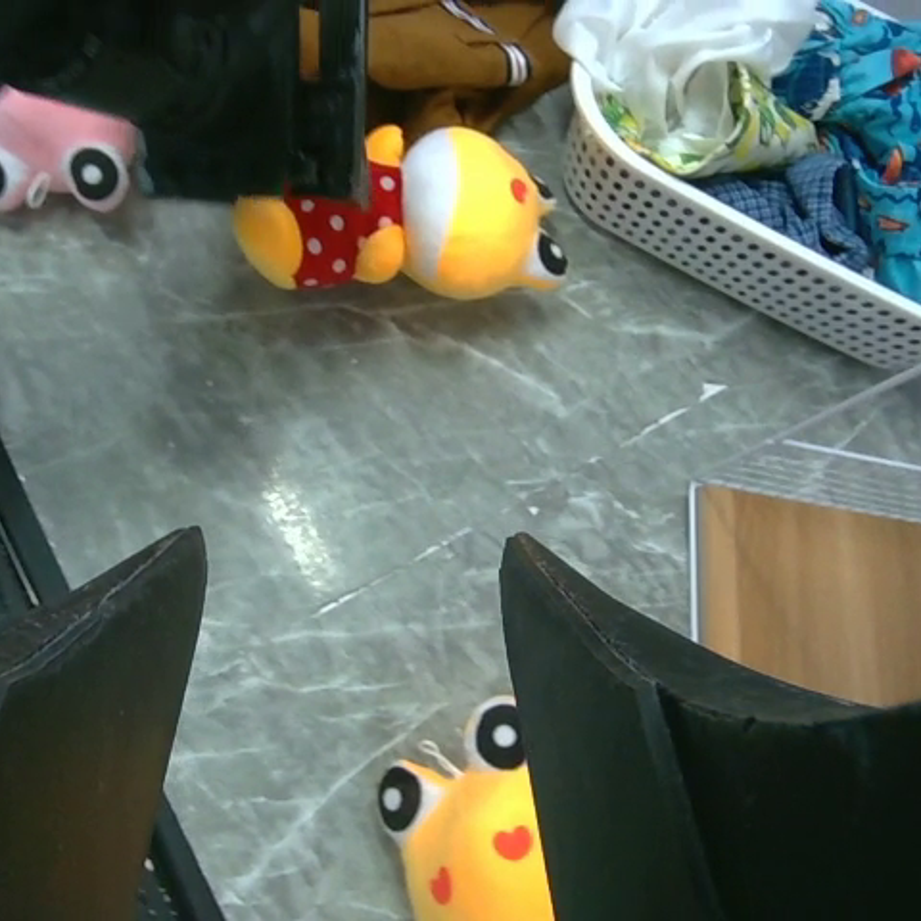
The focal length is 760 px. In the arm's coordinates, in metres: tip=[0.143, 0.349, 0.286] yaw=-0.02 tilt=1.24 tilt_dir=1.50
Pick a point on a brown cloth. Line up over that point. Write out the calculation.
Brown cloth: at (451, 62)
Going straight down, the gripper lands at: (292, 668)
Offset right in the picture ~ 0.081 m
Offset up in the picture ~ 0.369 m
Picture right, in the arm's axes = (cos(yaw), sin(yaw)) = (cos(-0.02), sin(-0.02)) = (1.000, -0.020)
Picture up, in the arm's axes = (-sin(yaw), cos(yaw)) = (0.020, 1.000)
Move = offset right * picture right + offset up * picture up = 0.081 * (1.000, -0.020) + 0.369 * (0.020, 1.000) = (0.088, 0.367) m
New position = tip + move = (0.143, 0.349) + (0.088, 0.367) = (0.231, 0.716) m
Distance to move = sqrt(0.088**2 + 0.367**2) = 0.377 m
Lined up before the move (within 0.02 m)? 0.377 >= 0.02, so no
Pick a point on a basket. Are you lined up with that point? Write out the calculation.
Basket: at (618, 190)
Going straight down, the gripper lands at: (292, 668)
Offset right in the picture ~ 0.193 m
Offset up in the picture ~ 0.297 m
Picture right, in the arm's axes = (cos(yaw), sin(yaw)) = (cos(-0.02), sin(-0.02)) = (1.000, -0.020)
Picture up, in the arm's axes = (-sin(yaw), cos(yaw)) = (0.020, 1.000)
Move = offset right * picture right + offset up * picture up = 0.193 * (1.000, -0.020) + 0.297 * (0.020, 1.000) = (0.199, 0.293) m
New position = tip + move = (0.143, 0.349) + (0.199, 0.293) = (0.342, 0.642) m
Distance to move = sqrt(0.199**2 + 0.293**2) = 0.354 m
Lined up (within 0.02 m)? 0.354 >= 0.02, so no
